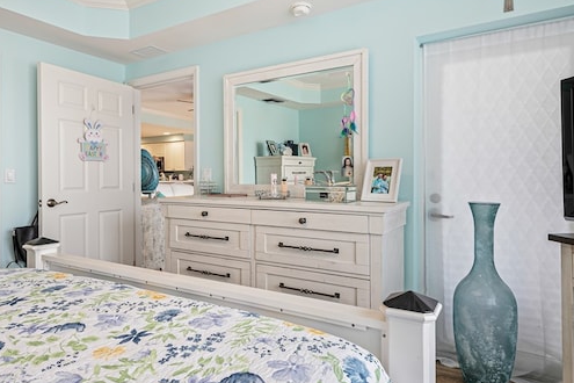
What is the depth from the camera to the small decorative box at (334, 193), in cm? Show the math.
Edge pixels: (305, 193), (356, 193)
True size parallel to the image plane: about 31.6 cm
Size in pixels = 356 - 305 = 51 px
Focal length: about 410 px
Depth = focal length * true size / size in pixels = 410 * 31.6 / 51 = 254.0 cm
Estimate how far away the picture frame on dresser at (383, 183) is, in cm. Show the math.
Edge pixels: (381, 159), (381, 202)
True size parallel to the image plane: about 26.4 cm
Size in pixels = 202 - 159 = 43 px
Depth = focal length * true size / size in pixels = 410 * 26.4 / 43 = 251.7 cm
